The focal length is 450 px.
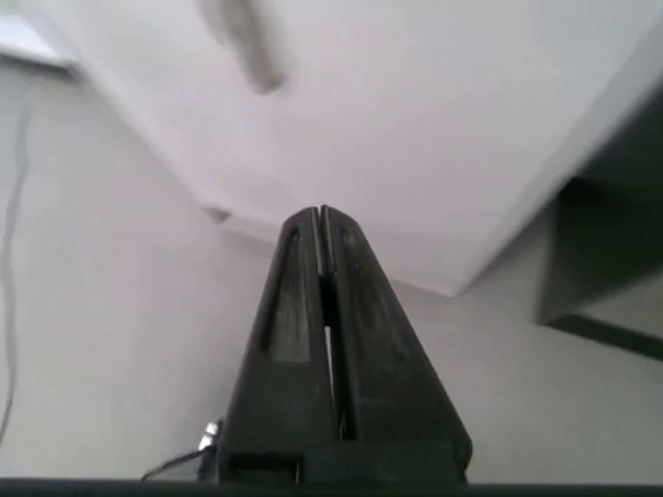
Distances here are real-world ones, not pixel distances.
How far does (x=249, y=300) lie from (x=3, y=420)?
0.641 m

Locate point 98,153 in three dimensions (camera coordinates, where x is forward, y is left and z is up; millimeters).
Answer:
(1079, 587, 239)

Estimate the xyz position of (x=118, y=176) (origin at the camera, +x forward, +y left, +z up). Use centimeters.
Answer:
(105.8, 52.5, 17.9)

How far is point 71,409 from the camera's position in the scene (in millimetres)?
949

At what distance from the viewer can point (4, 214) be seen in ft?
3.552

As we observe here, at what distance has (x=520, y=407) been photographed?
2.735 ft

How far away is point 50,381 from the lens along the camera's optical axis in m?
0.968

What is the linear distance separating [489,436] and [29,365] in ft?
3.270

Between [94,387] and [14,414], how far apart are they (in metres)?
0.210

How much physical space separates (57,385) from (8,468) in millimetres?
203

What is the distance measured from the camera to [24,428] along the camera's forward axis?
94.9 cm

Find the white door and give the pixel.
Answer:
[428, 138]

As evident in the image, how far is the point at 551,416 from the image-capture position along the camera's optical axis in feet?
2.710

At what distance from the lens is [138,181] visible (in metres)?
1.047

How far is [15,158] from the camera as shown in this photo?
112.1 cm
